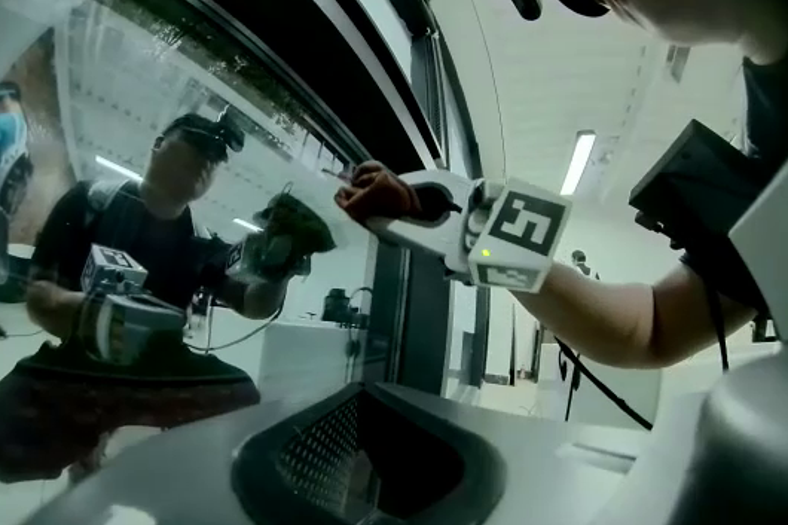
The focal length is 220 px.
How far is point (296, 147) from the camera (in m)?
0.294
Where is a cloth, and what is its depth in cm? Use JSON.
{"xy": [375, 192], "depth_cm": 21.6}
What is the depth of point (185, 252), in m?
0.186
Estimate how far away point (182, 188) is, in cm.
17.8
